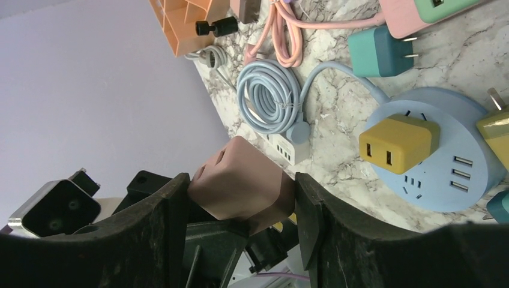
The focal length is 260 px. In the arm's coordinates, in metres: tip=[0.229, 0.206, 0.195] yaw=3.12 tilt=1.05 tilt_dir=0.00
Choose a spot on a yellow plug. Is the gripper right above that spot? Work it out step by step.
Yellow plug: at (398, 142)
Where the gripper would land: (441, 79)
Error right in the picture: about 0.022 m (measured parallel to the ground, though from here the point appears left of the landing spot)
Error up in the picture: about -0.016 m
Picture right, in the arm's axes = (cos(yaw), sin(yaw)) = (cos(3.12), sin(3.12)) = (-1.000, 0.022)
Picture up, in the arm's axes = (-sin(yaw), cos(yaw)) = (-0.022, -1.000)
Move = error right * picture right + error up * picture up = 0.022 * (-1.000, 0.022) + (-0.016) * (-0.022, -1.000) = (-0.022, 0.016) m
Target = tip + move = (0.229, 0.206) + (-0.022, 0.016) = (0.207, 0.222) m
Distance to move = sqrt((-0.022)^2 + 0.016^2) = 0.027 m
Lined up (within 0.02 m)? 0.027 >= 0.02, so no
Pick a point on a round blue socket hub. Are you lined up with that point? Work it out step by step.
Round blue socket hub: at (448, 182)
Where the gripper would land: (441, 79)
Error right in the picture: about 0.059 m
Error up in the picture: about -0.054 m
Picture right, in the arm's axes = (cos(yaw), sin(yaw)) = (cos(3.12), sin(3.12)) = (-1.000, 0.022)
Picture up, in the arm's axes = (-sin(yaw), cos(yaw)) = (-0.022, -1.000)
Move = error right * picture right + error up * picture up = 0.059 * (-1.000, 0.022) + (-0.054) * (-0.022, -1.000) = (-0.058, 0.055) m
Target = tip + move = (0.229, 0.206) + (-0.058, 0.055) = (0.171, 0.261) m
Distance to move = sqrt((-0.058)^2 + 0.055^2) = 0.080 m
Lined up (within 0.02 m)? 0.080 >= 0.02, so no
